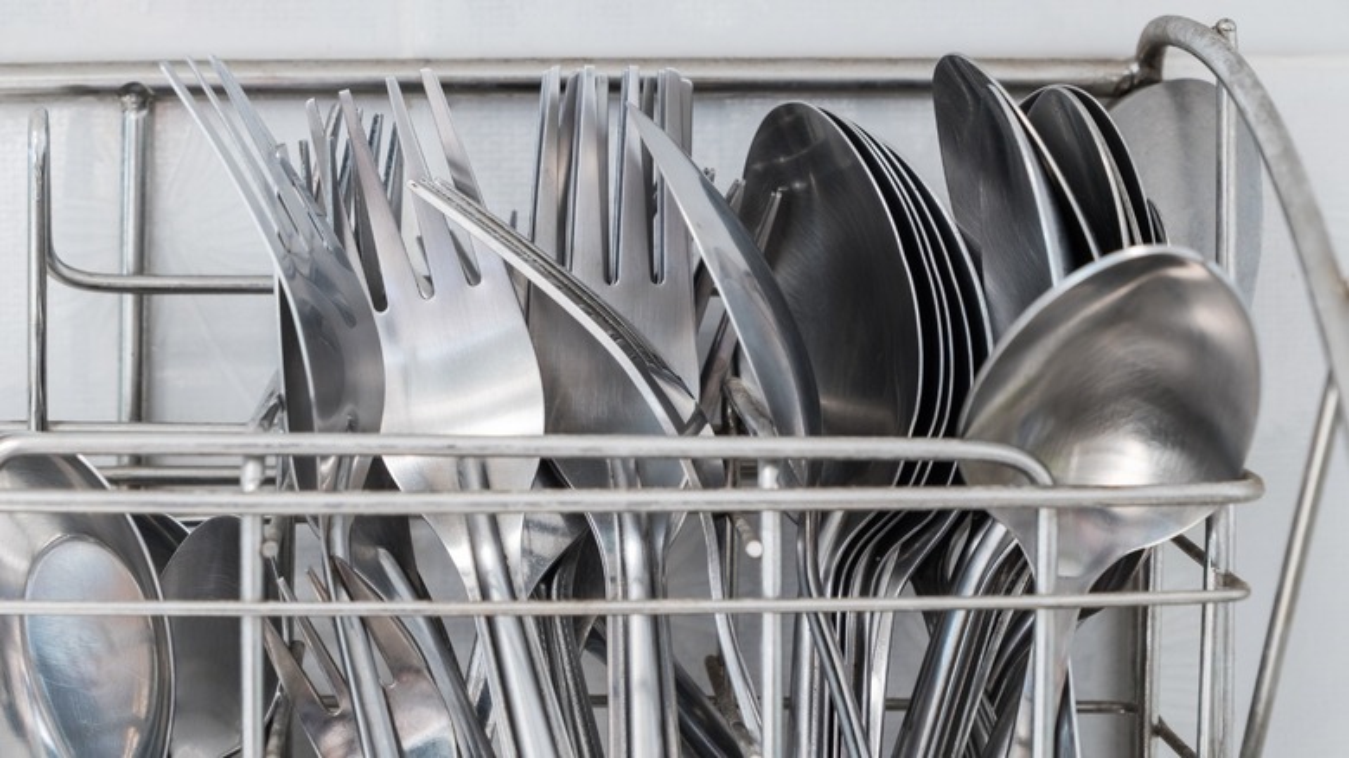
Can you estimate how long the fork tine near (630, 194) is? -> 3.8 centimetres
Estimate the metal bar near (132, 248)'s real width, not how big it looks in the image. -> 0.4 centimetres
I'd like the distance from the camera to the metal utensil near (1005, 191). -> 33.4 centimetres
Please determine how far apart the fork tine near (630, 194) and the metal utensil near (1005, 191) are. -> 6.8 centimetres
